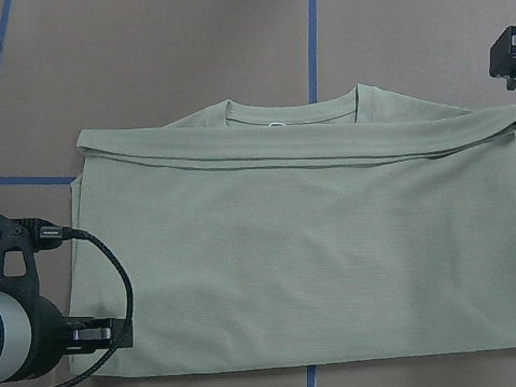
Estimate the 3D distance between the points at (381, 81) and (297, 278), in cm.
29.1
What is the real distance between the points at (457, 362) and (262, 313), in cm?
22.0
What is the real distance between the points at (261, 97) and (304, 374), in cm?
35.4
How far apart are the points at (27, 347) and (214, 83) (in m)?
0.473
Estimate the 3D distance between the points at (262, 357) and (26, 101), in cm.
44.6
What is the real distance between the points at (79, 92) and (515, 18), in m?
0.567
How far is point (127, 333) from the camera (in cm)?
72.0
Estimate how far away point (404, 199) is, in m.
0.879
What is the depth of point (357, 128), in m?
0.905
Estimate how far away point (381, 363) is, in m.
0.822
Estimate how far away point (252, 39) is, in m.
0.974
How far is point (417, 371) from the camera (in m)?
0.820
